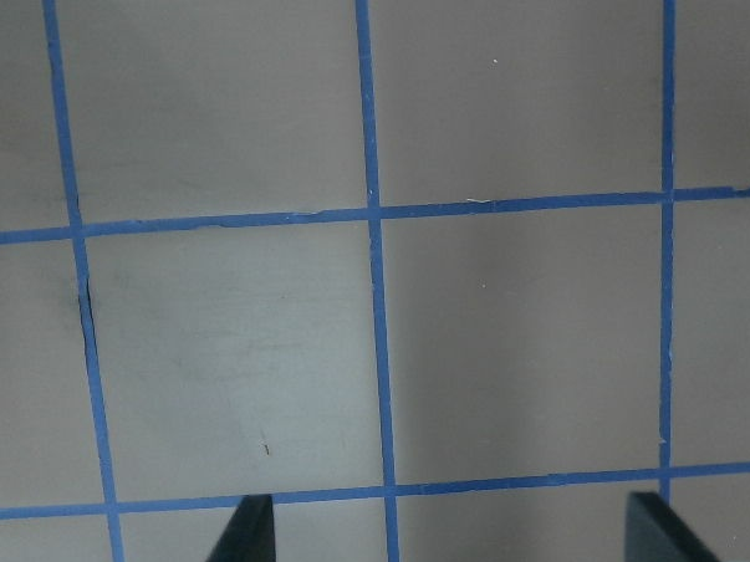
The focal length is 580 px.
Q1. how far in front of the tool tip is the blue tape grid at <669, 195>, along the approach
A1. 32.3 cm

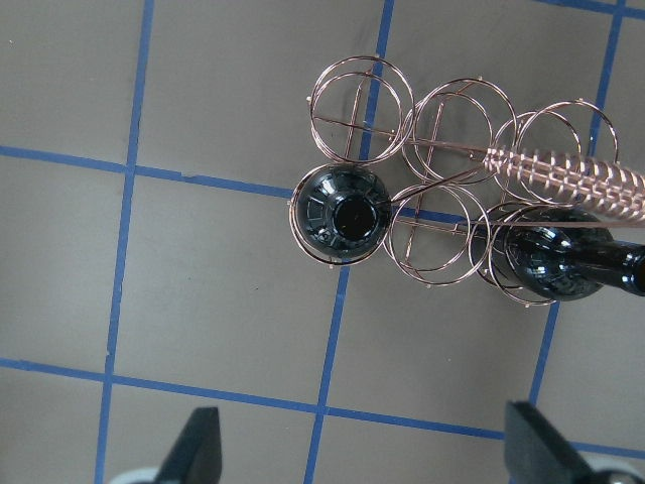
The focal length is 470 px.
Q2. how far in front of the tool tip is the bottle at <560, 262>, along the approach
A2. 17.7 cm

